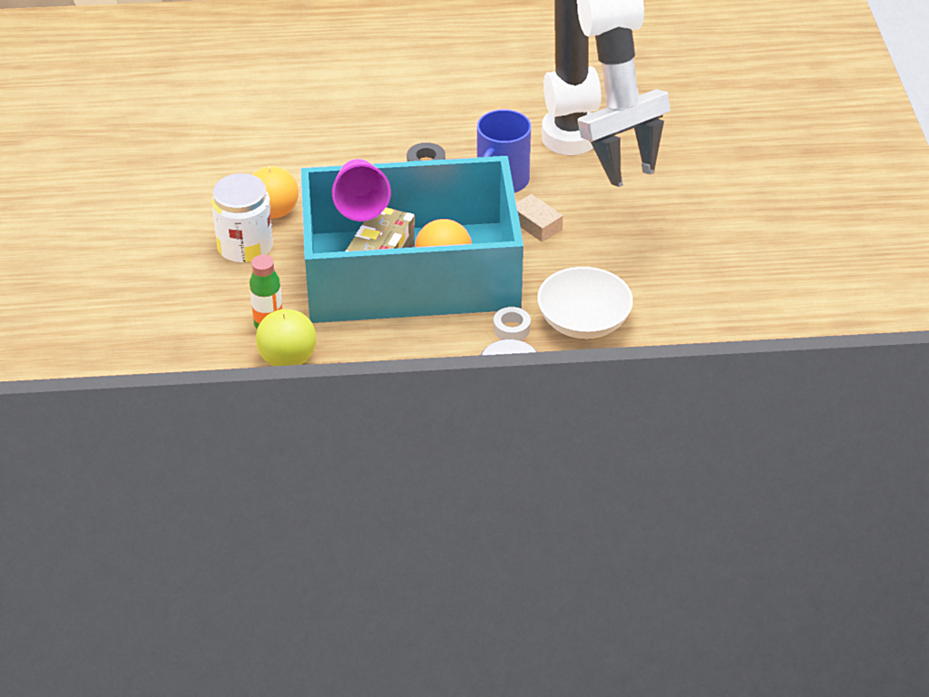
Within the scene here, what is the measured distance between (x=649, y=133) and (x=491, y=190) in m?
0.27

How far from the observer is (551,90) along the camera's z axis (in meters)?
2.78

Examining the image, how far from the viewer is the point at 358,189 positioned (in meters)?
2.62

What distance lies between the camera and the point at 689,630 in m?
2.39

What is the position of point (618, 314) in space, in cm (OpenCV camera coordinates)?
(21.6, -4.8, 255.2)

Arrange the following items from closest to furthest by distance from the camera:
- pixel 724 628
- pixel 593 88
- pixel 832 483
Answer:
pixel 832 483, pixel 724 628, pixel 593 88

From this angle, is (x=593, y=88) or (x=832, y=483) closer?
(x=832, y=483)

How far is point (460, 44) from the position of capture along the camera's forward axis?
3047 millimetres

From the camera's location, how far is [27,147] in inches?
112.04

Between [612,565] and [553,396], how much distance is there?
32.3 centimetres

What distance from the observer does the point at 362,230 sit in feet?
8.50

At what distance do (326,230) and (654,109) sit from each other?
523 mm

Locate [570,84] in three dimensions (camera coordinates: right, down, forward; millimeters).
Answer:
(161, -401, 2763)

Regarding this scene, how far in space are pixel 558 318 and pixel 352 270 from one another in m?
0.30

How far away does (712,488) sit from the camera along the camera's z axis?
7.199ft

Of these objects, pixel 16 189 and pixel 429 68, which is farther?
pixel 429 68

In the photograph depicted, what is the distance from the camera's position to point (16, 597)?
2233mm

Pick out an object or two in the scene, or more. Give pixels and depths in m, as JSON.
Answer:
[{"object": "cup", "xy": [360, 191], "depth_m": 2.622}, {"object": "jar", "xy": [242, 218], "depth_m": 2.586}]
